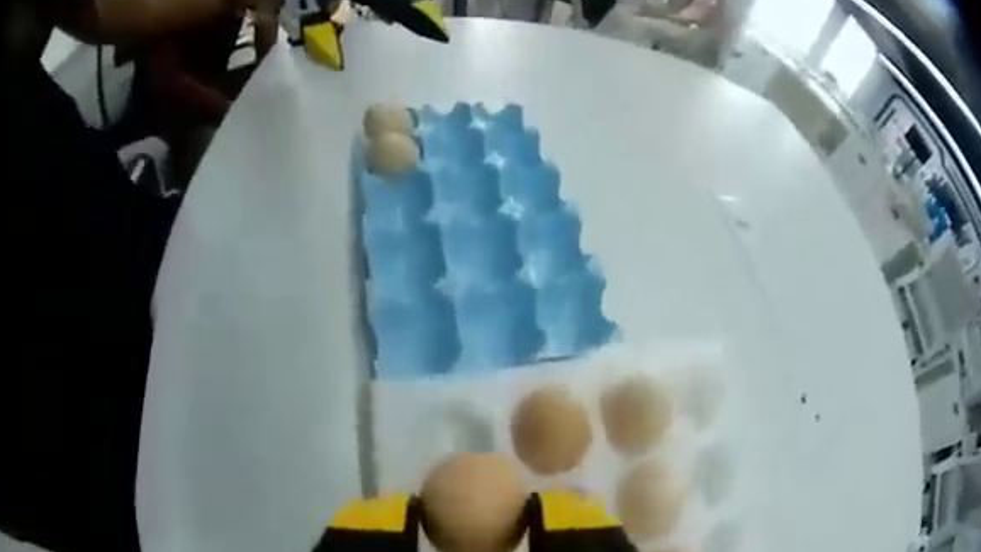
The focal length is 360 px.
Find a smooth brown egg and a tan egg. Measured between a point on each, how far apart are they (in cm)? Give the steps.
Smooth brown egg: pixel (637, 410), depth: about 16.9 cm
Tan egg: pixel (550, 427), depth: about 16.5 cm
Offset across the image: about 4.8 cm
Depth offset = 16.9 - 16.5 = 0.4 cm
Straight-line distance = sqrt(offset across the image^2 + depth offset^2) = sqrt(4.8^2 + 0.4^2) = 4.8 cm
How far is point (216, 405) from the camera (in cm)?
18.7
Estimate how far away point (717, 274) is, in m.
0.27
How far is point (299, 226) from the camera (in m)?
0.24
